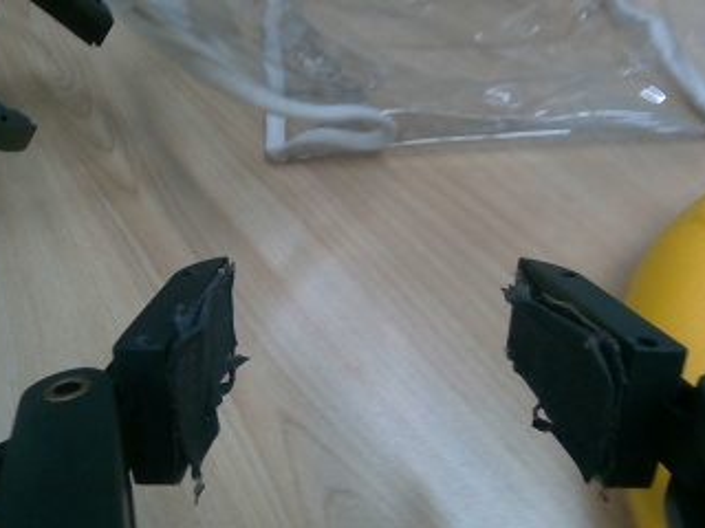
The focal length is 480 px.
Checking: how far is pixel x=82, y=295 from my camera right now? About 7.9 inches
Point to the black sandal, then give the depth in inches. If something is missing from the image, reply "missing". missing
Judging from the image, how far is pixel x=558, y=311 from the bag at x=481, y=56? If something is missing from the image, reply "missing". About 10.4 inches
